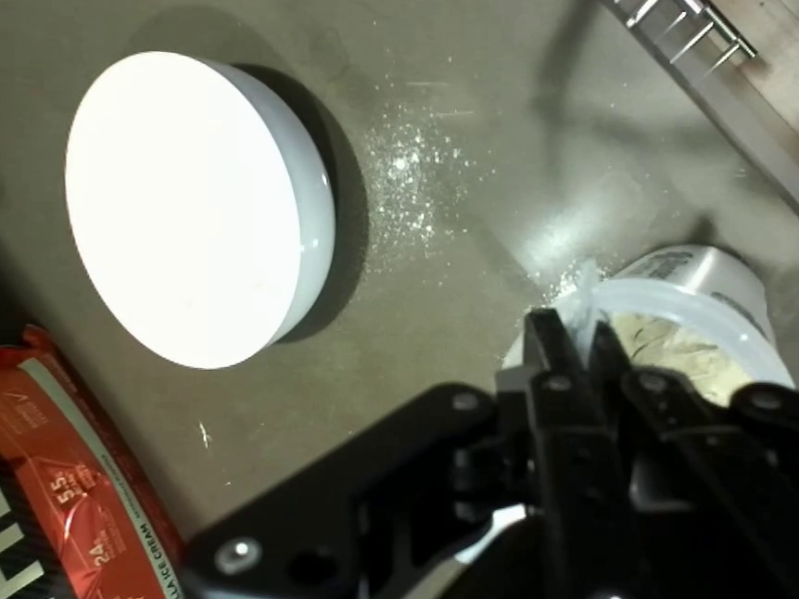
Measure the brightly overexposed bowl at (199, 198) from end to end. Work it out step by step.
Real size ≈ 16.3 cm
Edge pixels: (117, 62), (275, 340)
Size in the image = √((275 − 117)² + (340 − 62)²) = 320 px
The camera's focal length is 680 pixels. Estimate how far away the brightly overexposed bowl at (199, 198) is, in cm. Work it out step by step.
Distance from the camera = focal length × real size ÷ size in the image = 680 × 16.3 ÷ 320 = 34.6 cm
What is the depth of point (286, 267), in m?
0.33
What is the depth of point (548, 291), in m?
0.34
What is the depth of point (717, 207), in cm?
29.9
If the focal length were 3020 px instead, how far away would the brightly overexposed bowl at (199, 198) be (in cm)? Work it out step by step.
Distance from the camera = focal length × real size ÷ size in the image = 3020 × 16.3 ÷ 320 = 153.8 cm
